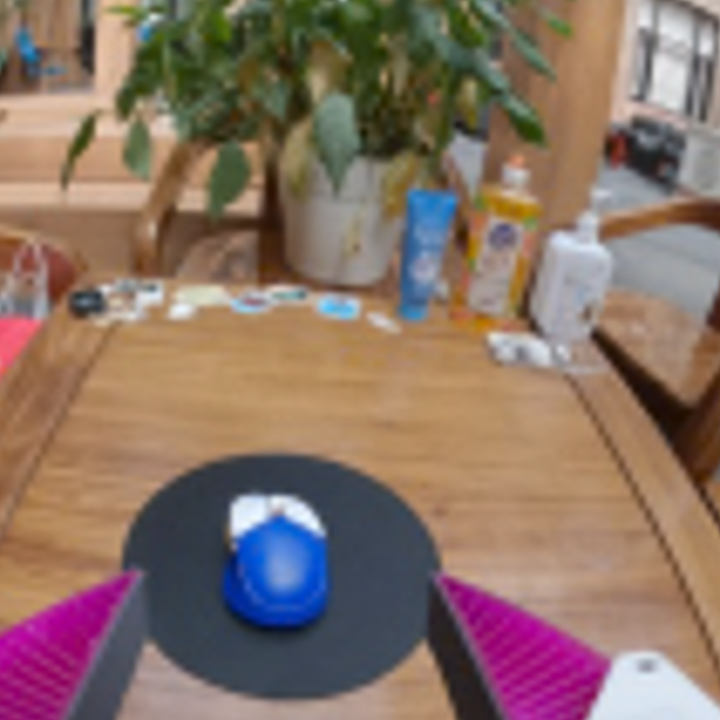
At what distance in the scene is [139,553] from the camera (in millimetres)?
357

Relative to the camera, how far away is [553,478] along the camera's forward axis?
1.652 ft

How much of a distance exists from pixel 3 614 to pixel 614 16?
1955 mm

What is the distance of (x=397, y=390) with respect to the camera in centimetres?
58.5

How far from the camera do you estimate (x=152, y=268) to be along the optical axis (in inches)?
37.94

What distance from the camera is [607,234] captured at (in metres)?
1.41

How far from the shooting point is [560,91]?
1.58 m

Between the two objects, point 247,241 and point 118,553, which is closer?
point 118,553

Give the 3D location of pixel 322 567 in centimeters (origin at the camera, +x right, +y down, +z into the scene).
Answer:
(-2.0, 12.5, 34.4)

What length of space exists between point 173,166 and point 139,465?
2.797 feet

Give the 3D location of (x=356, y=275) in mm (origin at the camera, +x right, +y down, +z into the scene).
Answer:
(-5, -167, 1162)

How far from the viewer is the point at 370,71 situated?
108.4 cm

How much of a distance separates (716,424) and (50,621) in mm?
911

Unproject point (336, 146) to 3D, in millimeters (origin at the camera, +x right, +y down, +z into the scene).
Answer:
(-30, -327, 871)

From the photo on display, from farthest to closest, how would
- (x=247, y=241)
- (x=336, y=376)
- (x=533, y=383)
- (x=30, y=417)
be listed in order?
(x=247, y=241) → (x=533, y=383) → (x=336, y=376) → (x=30, y=417)

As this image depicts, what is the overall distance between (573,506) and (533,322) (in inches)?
14.06

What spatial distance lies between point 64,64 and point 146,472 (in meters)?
6.95

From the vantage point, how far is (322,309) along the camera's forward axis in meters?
0.72

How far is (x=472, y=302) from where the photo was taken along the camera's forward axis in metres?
0.72

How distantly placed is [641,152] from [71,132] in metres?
6.51

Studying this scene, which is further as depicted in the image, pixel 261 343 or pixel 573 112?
pixel 573 112

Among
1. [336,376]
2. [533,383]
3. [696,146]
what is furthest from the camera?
[696,146]

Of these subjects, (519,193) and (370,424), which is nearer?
(370,424)
